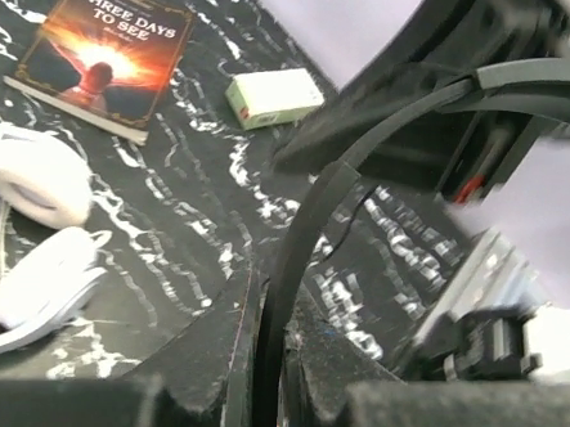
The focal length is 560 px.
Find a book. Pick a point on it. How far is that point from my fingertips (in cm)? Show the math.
Where the fingertips would meet: pixel (268, 277), depth ≈ 14.9 cm
Book: pixel (99, 63), depth ≈ 59.1 cm
Forward = object depth − fingertip depth = 59.1 − 14.9 = 44.2 cm
Right of the fingertips ≈ -18.6 cm
Down from the fingertips ≈ -17.5 cm
Distance = √(forward² + right² + down²) = √(44.2² + (-18.6)² + (-17.5)²) = 51.0 cm
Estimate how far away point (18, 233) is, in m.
0.473
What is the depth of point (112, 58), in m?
0.602
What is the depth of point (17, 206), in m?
0.460
